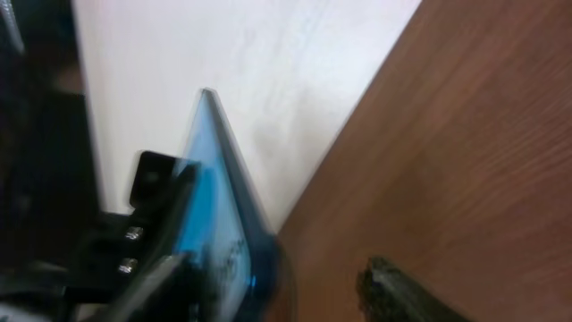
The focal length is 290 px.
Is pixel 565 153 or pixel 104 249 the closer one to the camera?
pixel 104 249

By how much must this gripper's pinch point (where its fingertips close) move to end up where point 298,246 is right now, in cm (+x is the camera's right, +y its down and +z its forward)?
(3.3, 14.7, 51.5)

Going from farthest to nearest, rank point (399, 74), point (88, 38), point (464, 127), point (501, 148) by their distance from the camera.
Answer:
point (399, 74) → point (88, 38) → point (464, 127) → point (501, 148)

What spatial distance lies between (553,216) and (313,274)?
1.308ft

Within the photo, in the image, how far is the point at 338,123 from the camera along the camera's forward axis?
50.6 cm

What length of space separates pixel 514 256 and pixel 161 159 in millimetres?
309

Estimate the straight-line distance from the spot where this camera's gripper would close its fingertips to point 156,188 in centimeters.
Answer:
16.3

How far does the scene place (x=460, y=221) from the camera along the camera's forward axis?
293 mm

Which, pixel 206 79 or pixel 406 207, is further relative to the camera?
pixel 206 79

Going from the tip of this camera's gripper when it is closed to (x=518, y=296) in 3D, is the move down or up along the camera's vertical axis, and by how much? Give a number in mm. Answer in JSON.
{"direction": "down", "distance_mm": 80}

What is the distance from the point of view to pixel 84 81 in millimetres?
364

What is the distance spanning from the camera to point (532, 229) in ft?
0.777

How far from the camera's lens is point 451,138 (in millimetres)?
311

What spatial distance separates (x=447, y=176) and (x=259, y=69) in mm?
268

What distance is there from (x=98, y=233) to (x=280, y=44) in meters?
0.302

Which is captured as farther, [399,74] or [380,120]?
[380,120]

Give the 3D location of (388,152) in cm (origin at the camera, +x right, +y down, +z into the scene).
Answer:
(14.4, -1.0, 39.7)

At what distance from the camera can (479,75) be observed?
0.289m

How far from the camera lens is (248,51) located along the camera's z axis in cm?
37.5

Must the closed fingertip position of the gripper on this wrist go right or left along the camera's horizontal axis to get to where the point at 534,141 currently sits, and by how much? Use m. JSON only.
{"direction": "right", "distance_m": 0.211}

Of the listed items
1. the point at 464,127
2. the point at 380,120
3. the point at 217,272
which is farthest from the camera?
the point at 380,120

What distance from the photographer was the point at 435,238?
31.8 centimetres

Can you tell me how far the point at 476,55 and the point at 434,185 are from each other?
0.467 ft

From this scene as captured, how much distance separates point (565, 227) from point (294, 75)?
32.8cm

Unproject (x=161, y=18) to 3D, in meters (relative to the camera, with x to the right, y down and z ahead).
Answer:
(-0.138, -0.160, 0.325)

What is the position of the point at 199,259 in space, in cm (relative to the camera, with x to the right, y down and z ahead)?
(-3.0, 3.6, 10.4)

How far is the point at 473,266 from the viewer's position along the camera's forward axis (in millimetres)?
278
